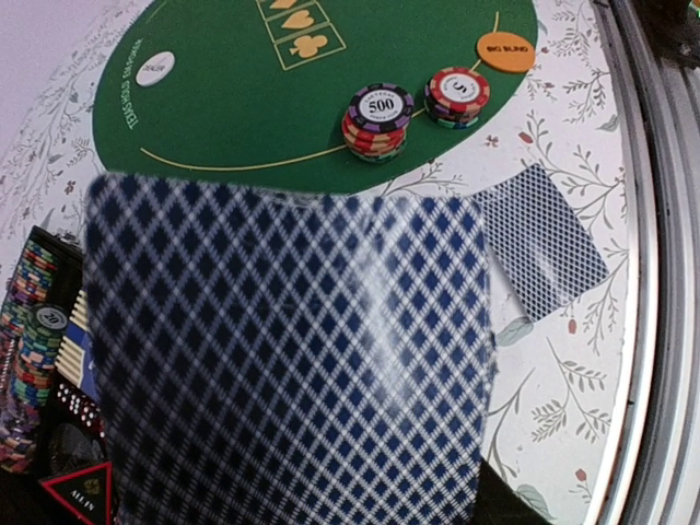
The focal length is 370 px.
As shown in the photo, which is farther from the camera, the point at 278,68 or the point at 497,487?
the point at 278,68

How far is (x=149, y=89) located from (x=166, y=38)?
0.274ft

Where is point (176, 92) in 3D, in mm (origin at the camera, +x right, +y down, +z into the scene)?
(-159, -154, 300)

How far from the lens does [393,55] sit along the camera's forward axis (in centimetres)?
26.6

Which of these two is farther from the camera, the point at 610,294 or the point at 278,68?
the point at 278,68

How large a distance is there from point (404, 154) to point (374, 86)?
0.048 metres

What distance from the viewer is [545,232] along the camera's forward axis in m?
0.204

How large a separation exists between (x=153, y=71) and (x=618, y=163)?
1.390 ft

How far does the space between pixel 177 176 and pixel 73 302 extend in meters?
0.129

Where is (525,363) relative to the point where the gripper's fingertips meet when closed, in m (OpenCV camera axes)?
(0.098, 0.007, 0.090)

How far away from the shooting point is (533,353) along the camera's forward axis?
184 mm

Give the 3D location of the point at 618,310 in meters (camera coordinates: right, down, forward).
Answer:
(0.162, 0.031, 0.181)

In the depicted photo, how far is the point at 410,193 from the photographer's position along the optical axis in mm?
227

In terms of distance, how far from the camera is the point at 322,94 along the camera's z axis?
26.4 cm

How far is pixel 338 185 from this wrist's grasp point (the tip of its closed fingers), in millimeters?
173

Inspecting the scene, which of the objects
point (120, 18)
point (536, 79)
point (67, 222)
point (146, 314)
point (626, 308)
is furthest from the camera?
point (120, 18)

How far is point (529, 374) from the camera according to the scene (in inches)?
7.13

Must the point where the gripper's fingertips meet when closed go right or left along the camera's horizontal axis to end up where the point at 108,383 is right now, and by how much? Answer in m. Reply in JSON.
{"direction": "left", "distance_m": 0.031}

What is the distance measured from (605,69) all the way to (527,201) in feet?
0.531

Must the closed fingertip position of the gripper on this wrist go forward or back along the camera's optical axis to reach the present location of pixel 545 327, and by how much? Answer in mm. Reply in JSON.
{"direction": "forward", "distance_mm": 94}

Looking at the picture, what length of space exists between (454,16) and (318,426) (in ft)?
1.109

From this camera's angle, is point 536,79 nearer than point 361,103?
No

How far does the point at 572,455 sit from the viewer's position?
16.1 centimetres

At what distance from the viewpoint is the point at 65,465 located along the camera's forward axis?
194 mm

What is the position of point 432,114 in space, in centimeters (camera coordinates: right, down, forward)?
(5.8, -9.6, 23.4)

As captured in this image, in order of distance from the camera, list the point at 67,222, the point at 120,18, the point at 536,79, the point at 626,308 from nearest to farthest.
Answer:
the point at 626,308 → the point at 536,79 → the point at 67,222 → the point at 120,18

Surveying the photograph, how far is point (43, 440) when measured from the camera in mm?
197
